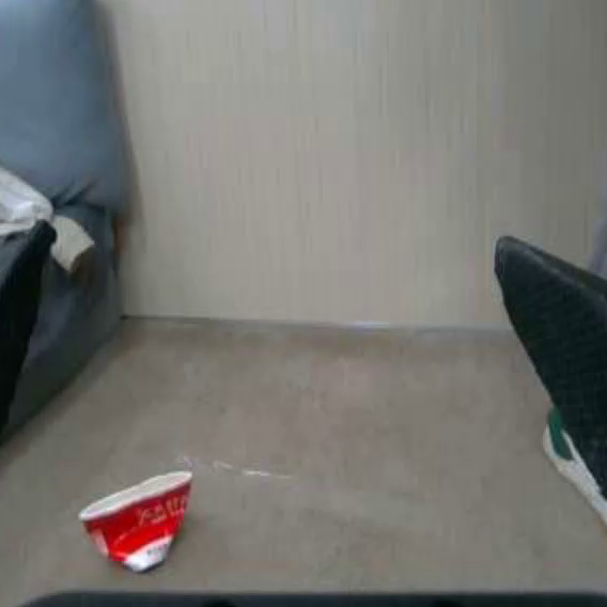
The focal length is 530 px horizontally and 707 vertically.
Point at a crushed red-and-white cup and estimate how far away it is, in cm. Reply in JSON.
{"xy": [134, 525], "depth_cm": 73.3}
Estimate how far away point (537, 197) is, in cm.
98.9
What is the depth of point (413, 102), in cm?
102.4
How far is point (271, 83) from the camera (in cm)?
111.1
